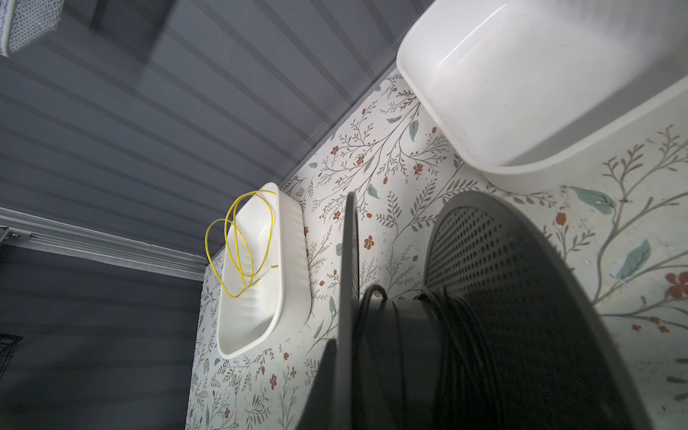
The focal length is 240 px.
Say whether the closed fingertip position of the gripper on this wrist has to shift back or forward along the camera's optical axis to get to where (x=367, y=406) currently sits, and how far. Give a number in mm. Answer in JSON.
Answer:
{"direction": "back", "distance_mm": 32}

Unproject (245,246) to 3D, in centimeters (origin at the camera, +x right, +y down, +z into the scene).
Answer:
(-19.5, 5.7, 47.5)

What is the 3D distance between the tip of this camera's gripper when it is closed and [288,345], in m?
0.30

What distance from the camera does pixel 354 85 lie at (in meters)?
0.45

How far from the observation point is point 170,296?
622 mm

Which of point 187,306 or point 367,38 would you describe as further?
point 187,306

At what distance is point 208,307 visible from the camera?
56.9 cm

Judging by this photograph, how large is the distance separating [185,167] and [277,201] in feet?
0.84

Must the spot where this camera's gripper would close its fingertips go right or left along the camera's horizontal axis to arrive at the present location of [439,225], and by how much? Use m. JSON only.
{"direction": "right", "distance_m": 0.063}

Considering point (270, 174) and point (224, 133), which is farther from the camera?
point (270, 174)

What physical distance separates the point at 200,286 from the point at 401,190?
2.168 feet

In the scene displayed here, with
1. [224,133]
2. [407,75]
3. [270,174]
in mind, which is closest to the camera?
[407,75]

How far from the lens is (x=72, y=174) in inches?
17.57

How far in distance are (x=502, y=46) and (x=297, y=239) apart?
34.9cm

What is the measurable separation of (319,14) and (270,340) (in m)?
0.44

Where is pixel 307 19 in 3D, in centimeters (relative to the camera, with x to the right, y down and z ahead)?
(-5.6, -27.6, 36.5)

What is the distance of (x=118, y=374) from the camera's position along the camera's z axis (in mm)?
480

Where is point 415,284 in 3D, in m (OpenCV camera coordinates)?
(0.075, 0.069, 0.255)

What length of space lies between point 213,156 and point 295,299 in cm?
34.1

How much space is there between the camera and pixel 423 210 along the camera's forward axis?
0.28 meters

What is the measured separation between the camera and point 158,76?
1.218 feet

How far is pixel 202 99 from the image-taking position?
1.343ft

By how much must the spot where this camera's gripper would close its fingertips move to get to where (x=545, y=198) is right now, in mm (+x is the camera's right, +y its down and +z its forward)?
(172, -64, 111)

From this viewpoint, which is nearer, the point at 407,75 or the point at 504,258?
the point at 504,258

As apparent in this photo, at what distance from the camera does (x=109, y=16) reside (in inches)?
12.35

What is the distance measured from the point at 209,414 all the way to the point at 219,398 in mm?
33

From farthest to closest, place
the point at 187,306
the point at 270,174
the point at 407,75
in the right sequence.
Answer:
1. the point at 187,306
2. the point at 270,174
3. the point at 407,75
